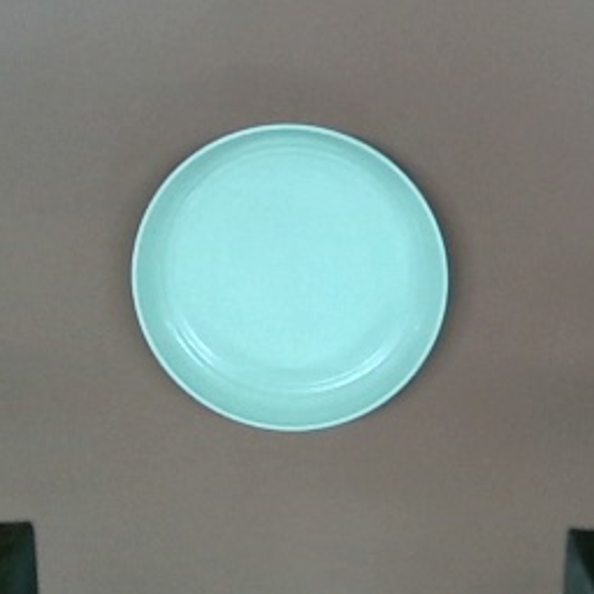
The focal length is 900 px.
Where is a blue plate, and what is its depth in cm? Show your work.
Position in the image: (286, 274)
Edges: (133, 278), (446, 278)
Size in the image = 446 − 133 = 313 px
True size ≈ 19.8 cm
Distance = focal length × true size ÷ size in the image = 900 × 19.8 ÷ 313 = 56.9 cm
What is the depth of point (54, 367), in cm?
60.8
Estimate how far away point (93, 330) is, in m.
0.60
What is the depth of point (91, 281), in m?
0.59
